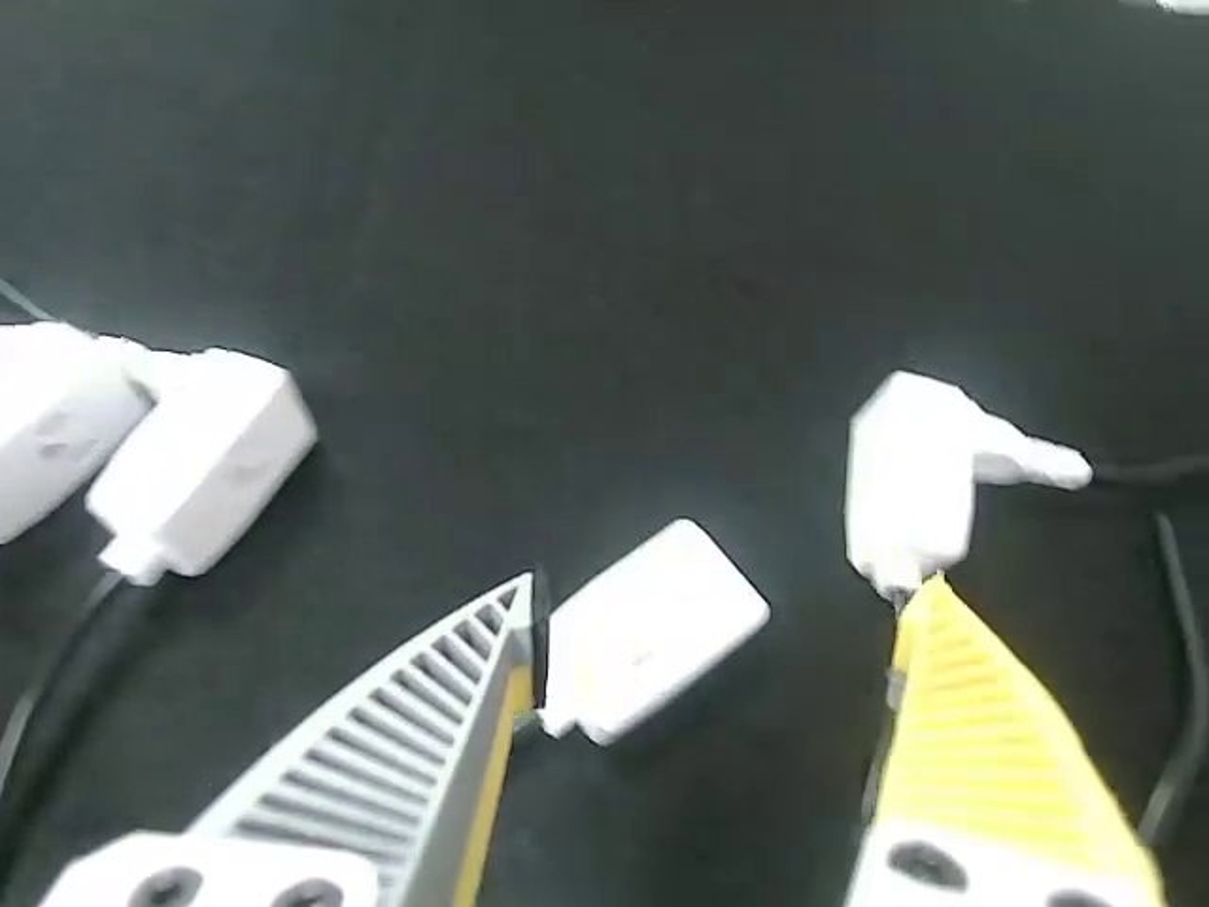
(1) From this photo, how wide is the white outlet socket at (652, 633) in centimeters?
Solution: Something like 3.2 cm.
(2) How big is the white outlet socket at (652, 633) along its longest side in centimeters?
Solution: It measures roughly 5.7 cm.
